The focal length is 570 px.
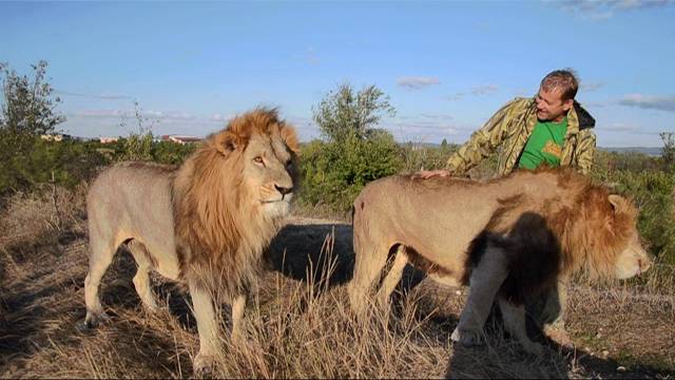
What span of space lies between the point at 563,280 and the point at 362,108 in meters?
17.4

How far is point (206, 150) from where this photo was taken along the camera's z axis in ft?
12.5

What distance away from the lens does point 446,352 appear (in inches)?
134

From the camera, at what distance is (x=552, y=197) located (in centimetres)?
392

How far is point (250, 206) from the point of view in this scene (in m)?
3.56

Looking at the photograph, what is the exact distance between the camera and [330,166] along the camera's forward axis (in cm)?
1275

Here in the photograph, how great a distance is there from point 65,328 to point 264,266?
166 centimetres

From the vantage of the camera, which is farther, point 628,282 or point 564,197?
point 628,282

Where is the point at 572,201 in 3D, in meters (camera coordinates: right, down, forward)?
(1.63, 0.08, 3.92)

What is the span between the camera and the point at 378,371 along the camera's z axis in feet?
10.3

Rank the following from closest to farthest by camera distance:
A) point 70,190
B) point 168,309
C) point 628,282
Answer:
point 168,309 → point 628,282 → point 70,190

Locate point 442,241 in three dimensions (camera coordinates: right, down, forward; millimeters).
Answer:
(777, 379, 4188)

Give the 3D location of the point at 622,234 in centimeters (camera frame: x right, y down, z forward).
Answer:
(202, 32, 401)

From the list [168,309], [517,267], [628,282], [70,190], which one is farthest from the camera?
[70,190]

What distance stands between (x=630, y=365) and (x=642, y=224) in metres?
4.49

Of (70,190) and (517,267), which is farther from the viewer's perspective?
(70,190)

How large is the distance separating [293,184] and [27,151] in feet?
27.1

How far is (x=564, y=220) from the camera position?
3.90m

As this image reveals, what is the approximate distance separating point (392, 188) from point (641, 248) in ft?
6.15

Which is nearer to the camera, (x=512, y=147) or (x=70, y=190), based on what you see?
(x=512, y=147)

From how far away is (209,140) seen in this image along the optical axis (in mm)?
3871

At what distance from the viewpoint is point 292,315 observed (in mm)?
3783

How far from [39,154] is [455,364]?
8.30 metres
